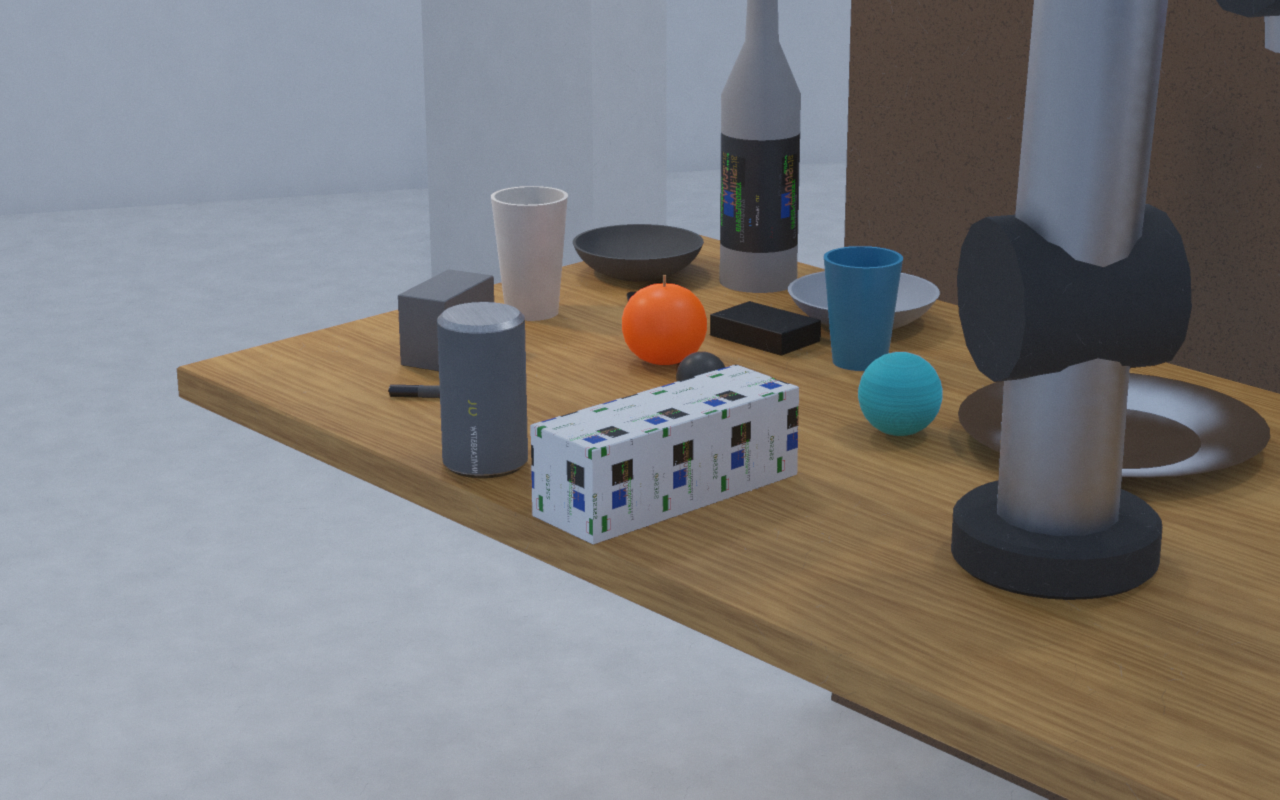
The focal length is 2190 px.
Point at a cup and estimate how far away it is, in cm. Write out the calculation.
Position in the image: (861, 303)
Edge pixels: (828, 308), (895, 308)
Span in pixels = 895 - 828 = 67 px
Actual span ≈ 5.7 cm
Distance = focal length × actual span / span in pixels = 2190 × 5.7 / 67 = 186.3 cm
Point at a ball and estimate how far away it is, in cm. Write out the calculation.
Position in the image: (900, 393)
Edge pixels: (858, 394), (942, 394)
Span in pixels = 942 - 858 = 84 px
Actual span ≈ 6.5 cm
Distance = focal length × actual span / span in pixels = 2190 × 6.5 / 84 = 169.5 cm
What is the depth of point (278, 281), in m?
4.413
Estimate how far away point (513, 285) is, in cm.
202.0
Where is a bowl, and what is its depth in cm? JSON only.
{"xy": [638, 250], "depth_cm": 221.4}
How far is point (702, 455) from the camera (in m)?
1.592
